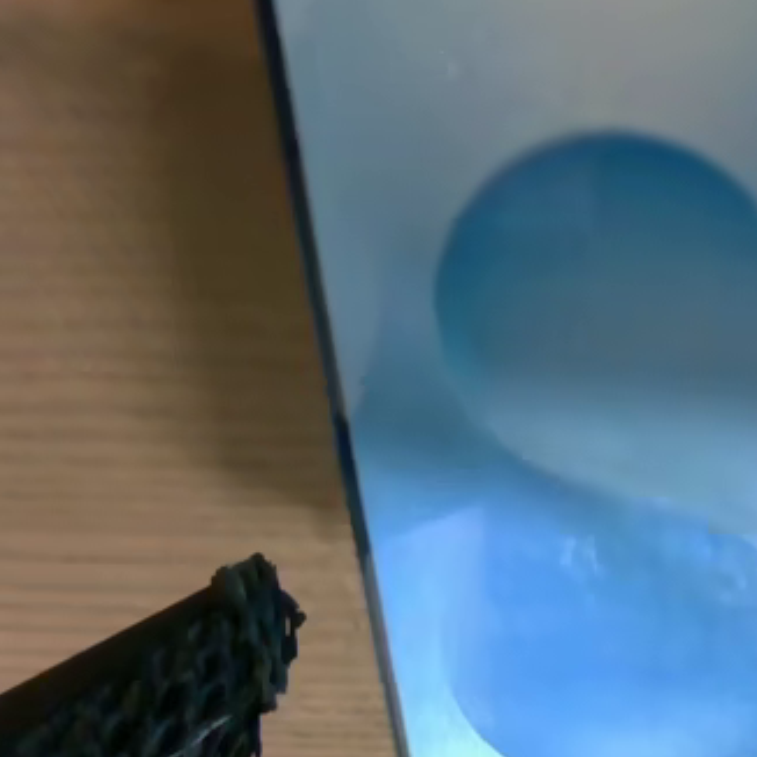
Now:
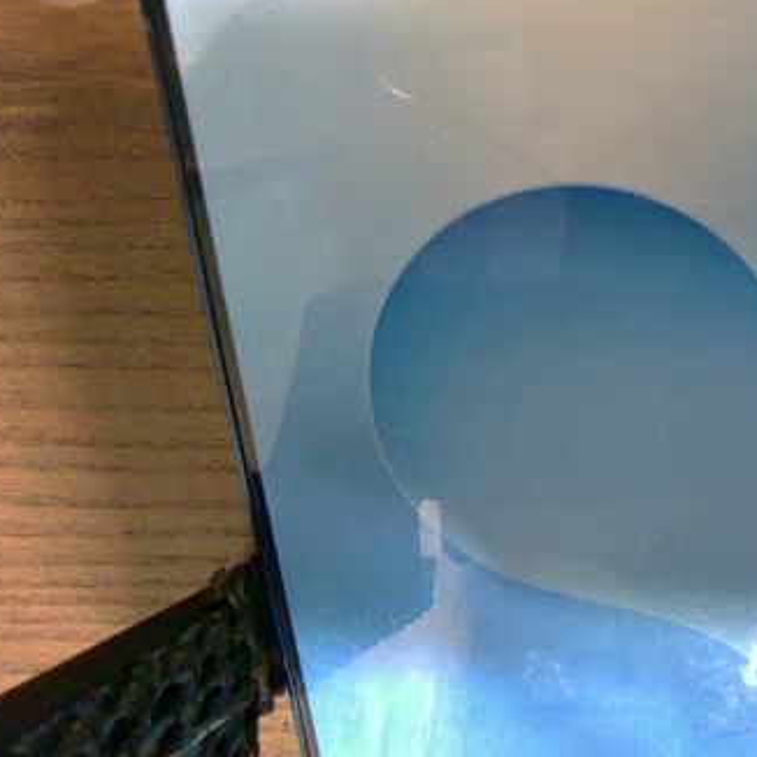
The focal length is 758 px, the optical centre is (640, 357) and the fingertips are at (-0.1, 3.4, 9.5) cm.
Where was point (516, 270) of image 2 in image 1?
[556, 213]
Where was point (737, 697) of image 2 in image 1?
[745, 580]
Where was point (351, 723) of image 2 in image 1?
[418, 618]
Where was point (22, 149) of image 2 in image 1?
[149, 113]
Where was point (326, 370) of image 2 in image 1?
[399, 317]
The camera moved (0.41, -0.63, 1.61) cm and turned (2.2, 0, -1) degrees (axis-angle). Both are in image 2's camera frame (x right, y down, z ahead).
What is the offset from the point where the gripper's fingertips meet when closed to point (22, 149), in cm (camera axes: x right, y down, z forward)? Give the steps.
In image 1: (149, 113)
Lens distortion: small
With the camera's turn undone = (149, 113) rotated by (-2.2, 0, 1) degrees = (159, 136)
Disparity in x = 159 − 22 = 137 px
Pixels from centre = 159 − 640 = -481 px
Depth = (focal length × move right − pixels from centre × move ahead) / disparity = (758 × 0.41 − (-481) × 1.61) / 137 = (310.78 − (-774.41)) / 137 = 1085.19 / 137 = 7.9 cm
Right of the camera = (x − centre x) × depth / focal length = (22 − 640) × 7.9 / 758 = -6.4 cm
Down from the camera = (y − centre y) × depth / focal length = (149 − 357) × 7.9 / 758 = -2.2 cm
From the fingertips = (right, down, depth) − fingertips = (-6.4, -2.2, 7.9) − (-0.1, 3.4, 9.5) = (-6.3, -5.6, -1.6) cm
Between the fingers? no
